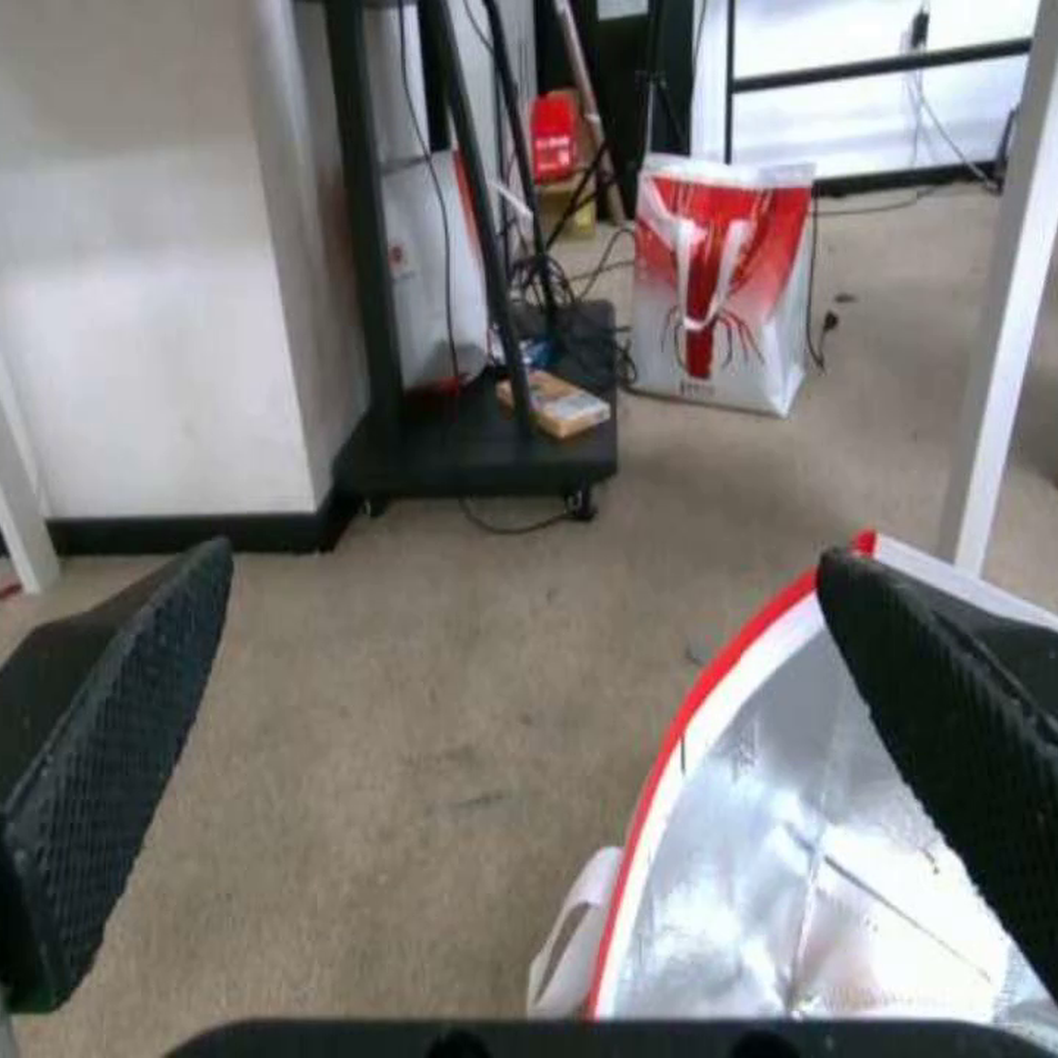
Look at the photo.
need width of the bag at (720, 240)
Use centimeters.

28.8 centimeters

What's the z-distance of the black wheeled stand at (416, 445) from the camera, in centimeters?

109.5 centimeters

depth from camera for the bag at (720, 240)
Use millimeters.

1170 millimeters

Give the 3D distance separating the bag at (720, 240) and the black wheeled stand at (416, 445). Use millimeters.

566 millimeters

